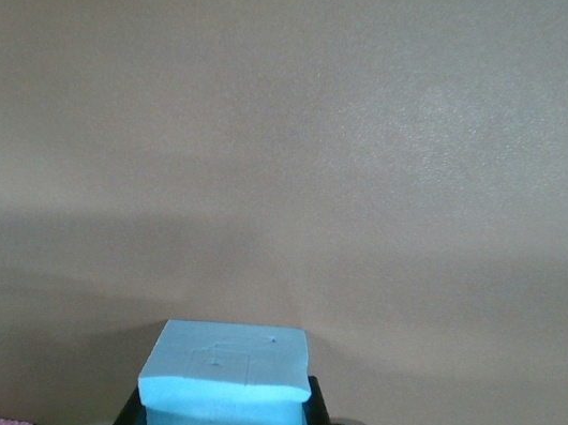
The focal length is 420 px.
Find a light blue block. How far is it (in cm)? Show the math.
Location: (225, 389)
Opposite edges: (147, 410), (301, 410)
Size in the image = 301 - 147 = 154 px
Actual size ~ 4.9 cm
Depth = focal length * actual size / size in the image = 420 * 4.9 / 154 = 13.4 cm
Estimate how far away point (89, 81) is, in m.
0.172
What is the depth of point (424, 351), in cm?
18.9
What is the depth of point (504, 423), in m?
0.194
